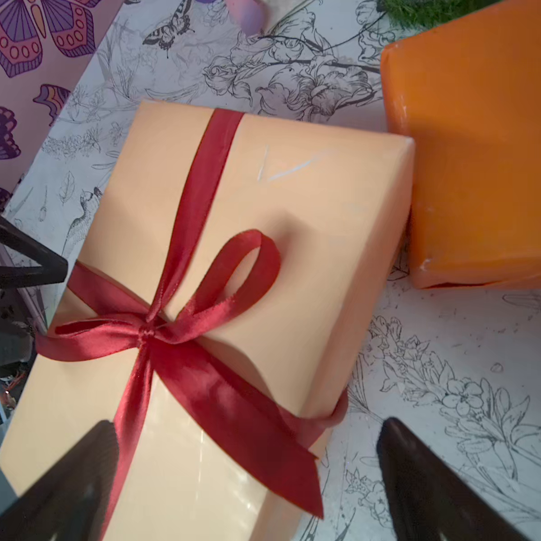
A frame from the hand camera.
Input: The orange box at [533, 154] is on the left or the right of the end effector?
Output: right
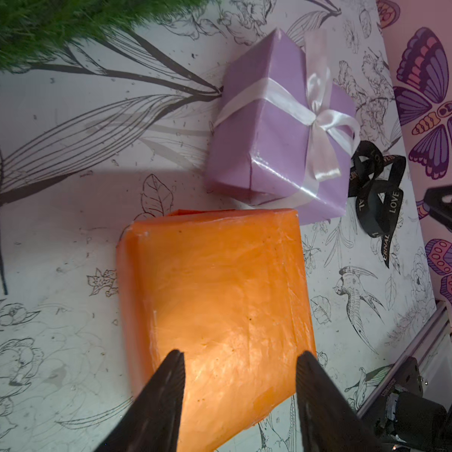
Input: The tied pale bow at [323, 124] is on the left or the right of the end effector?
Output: right
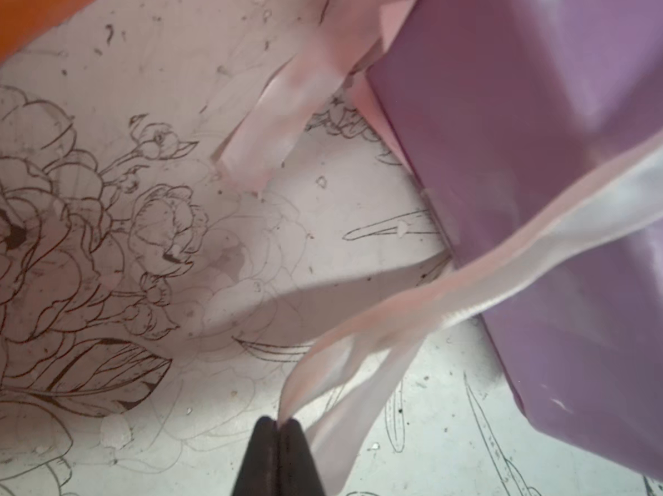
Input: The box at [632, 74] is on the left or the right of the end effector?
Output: right
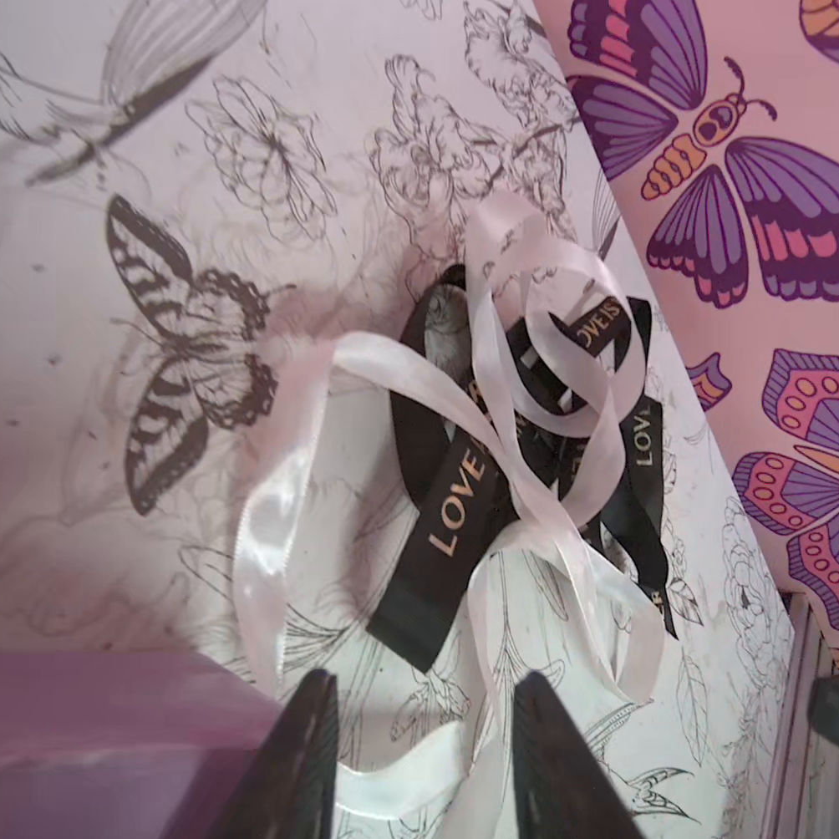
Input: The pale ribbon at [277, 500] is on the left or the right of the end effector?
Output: left
